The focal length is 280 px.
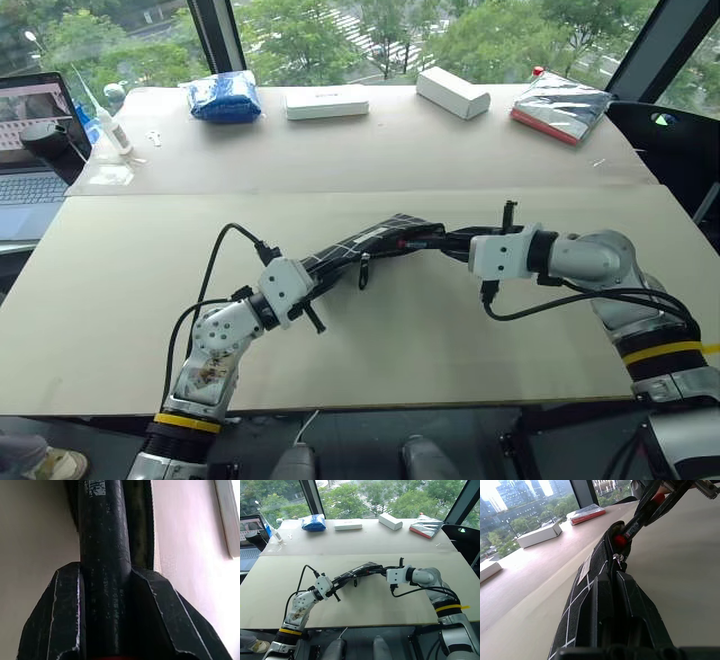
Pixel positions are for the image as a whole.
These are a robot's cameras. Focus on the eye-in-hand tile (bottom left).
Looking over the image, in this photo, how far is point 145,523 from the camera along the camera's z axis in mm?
132

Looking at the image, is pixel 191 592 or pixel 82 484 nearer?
pixel 82 484

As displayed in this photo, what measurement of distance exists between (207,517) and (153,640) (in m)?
0.364

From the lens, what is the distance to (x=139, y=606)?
0.269 feet

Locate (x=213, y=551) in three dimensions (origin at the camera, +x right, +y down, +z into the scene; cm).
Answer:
(12.7, -2.7, 39.9)

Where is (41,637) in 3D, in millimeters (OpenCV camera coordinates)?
(-17, 15, 61)

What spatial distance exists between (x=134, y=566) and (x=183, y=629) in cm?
3.7

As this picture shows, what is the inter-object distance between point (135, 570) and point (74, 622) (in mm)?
35

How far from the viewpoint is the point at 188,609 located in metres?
0.072

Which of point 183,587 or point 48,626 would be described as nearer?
point 48,626

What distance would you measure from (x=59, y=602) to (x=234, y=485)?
448 millimetres

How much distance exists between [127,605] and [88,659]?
0.061 ft

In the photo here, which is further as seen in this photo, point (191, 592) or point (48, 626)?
point (191, 592)

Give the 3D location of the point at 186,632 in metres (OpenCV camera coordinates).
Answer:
(0.014, 0.014, 0.065)

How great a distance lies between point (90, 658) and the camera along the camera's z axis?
7.7 centimetres

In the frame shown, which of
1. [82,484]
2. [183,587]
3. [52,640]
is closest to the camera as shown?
[52,640]

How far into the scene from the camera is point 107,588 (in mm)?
84

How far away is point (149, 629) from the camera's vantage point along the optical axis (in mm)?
74

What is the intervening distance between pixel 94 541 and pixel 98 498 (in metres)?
0.020

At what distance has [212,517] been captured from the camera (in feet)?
1.391

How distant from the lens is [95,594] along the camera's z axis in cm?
8.3

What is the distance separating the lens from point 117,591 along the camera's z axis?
84 millimetres

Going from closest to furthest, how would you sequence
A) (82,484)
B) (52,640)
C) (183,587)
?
(52,640), (82,484), (183,587)
